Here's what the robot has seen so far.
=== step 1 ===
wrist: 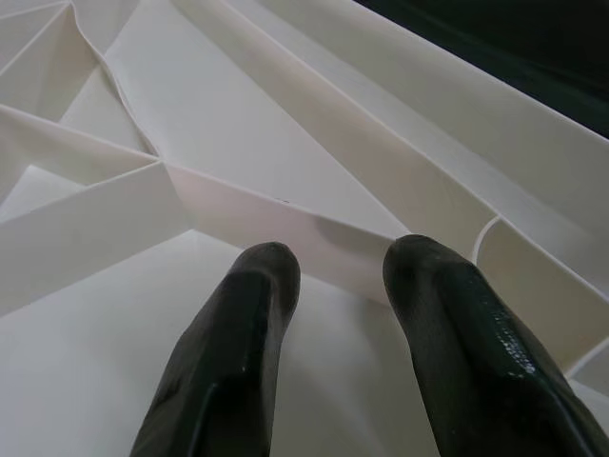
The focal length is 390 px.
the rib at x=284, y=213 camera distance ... 11.7 centimetres
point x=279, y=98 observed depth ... 18.0 centimetres
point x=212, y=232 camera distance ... 13.2 centimetres
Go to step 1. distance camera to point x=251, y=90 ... 18.8 centimetres
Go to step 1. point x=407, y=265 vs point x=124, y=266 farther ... point x=124, y=266
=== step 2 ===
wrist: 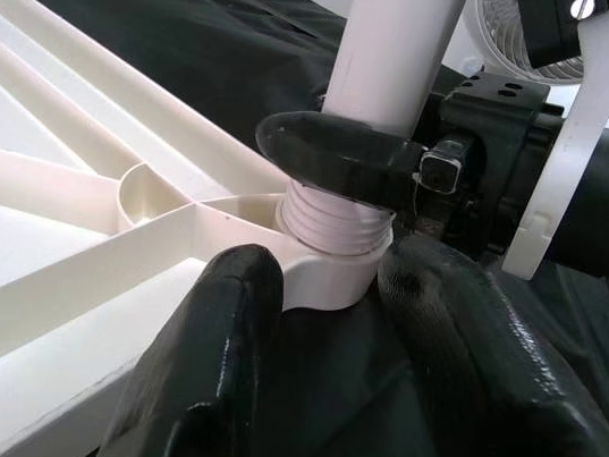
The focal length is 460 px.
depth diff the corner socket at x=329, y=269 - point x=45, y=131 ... -4.8 centimetres
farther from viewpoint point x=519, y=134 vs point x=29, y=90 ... point x=29, y=90
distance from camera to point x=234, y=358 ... 6.2 centimetres
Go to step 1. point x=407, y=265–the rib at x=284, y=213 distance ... 4.3 centimetres
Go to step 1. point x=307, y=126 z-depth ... 17.0 centimetres
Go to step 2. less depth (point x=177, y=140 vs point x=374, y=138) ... point x=374, y=138
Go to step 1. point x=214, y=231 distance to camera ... 13.2 centimetres
